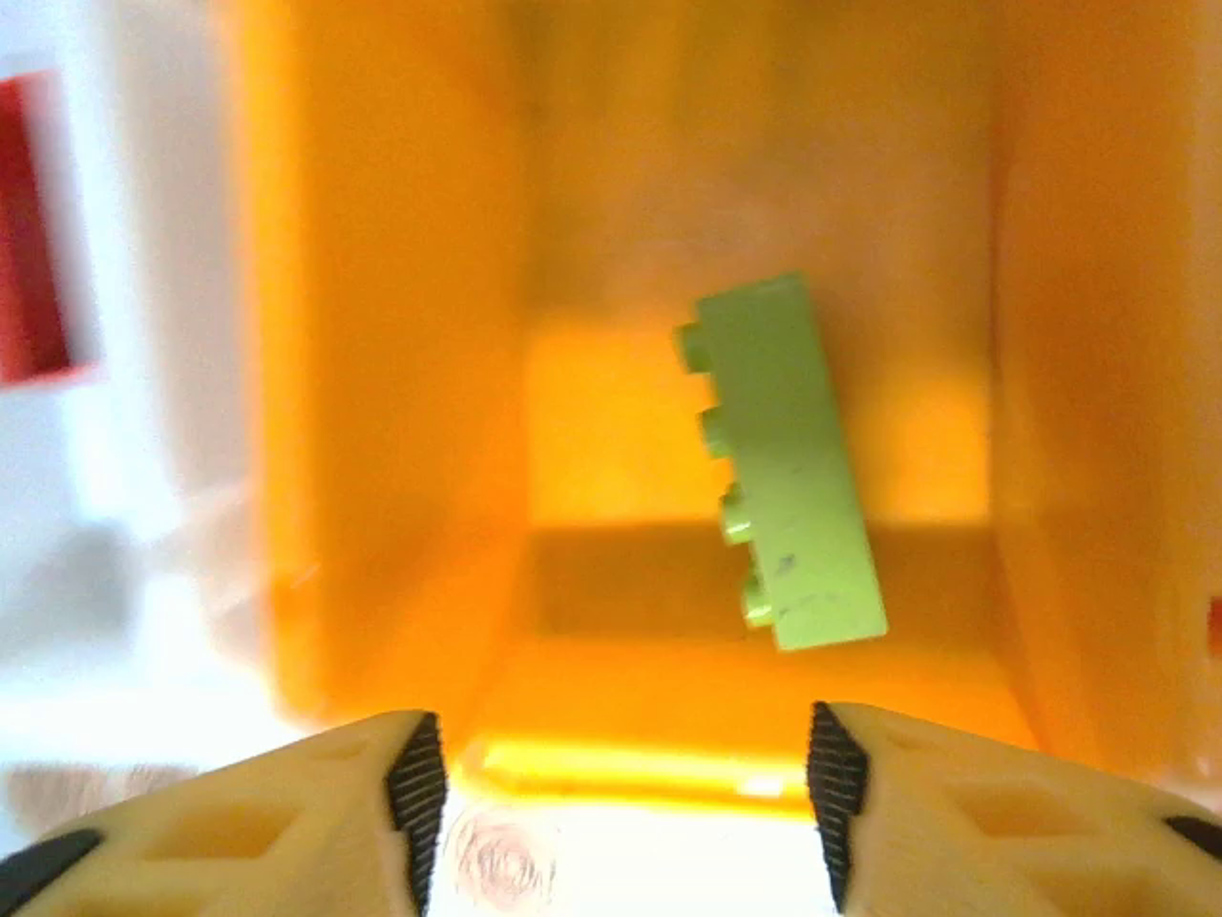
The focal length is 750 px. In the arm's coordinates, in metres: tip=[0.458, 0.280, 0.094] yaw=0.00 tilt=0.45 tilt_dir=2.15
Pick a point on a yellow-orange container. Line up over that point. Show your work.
Yellow-orange container: at (499, 191)
Spot straight below the gripper: (708, 597)
Offset right in the image ≈ -0.041 m
Offset up in the image ≈ 0.087 m
Image right, in the arm's axes = (cos(yaw), sin(yaw)) = (cos(0.00), sin(0.00)) = (1.000, 0.000)
Image up, in the arm's axes = (-sin(yaw), cos(yaw)) = (0.000, 1.000)
Move = offset right × image right + offset up × image up = -0.041 × (1.000, 0.000) + 0.087 × (0.000, 1.000) = (-0.041, 0.087) m
Goal = tip + move = (0.458, 0.280) + (-0.041, 0.087) = (0.417, 0.367) m
Length of the move = √((-0.041)² + 0.087²) = 0.096 m
Already lined up (within 0.02 m)? 0.096 ≥ 0.02, so no
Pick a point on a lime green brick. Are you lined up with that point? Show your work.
Lime green brick: at (791, 505)
Spot straight below the gripper: (708, 597)
Offset right in the image ≈ 0.019 m
Offset up in the image ≈ 0.025 m
Image right, in the arm's axes = (cos(yaw), sin(yaw)) = (cos(0.00), sin(0.00)) = (1.000, 0.000)
Image up, in the arm's axes = (-sin(yaw), cos(yaw)) = (0.000, 1.000)
Move = offset right × image right + offset up × image up = 0.019 × (1.000, 0.000) + 0.025 × (0.000, 1.000) = (0.019, 0.025) m
Goal = tip + move = (0.458, 0.280) + (0.019, 0.025) = (0.477, 0.305) m
Length of the move = √(0.019² + 0.025²) = 0.031 m
Lined up (within 0.02 m)? 0.031 ≥ 0.02, so no
